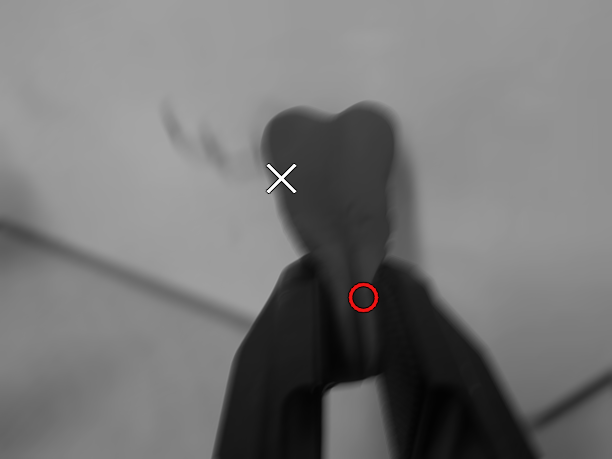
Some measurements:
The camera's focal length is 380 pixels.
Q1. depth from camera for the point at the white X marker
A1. approximately 9.7 centimeters

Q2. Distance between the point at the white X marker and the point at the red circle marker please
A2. approximately 3.7 centimeters

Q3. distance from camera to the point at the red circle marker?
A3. approximately 8.2 centimeters

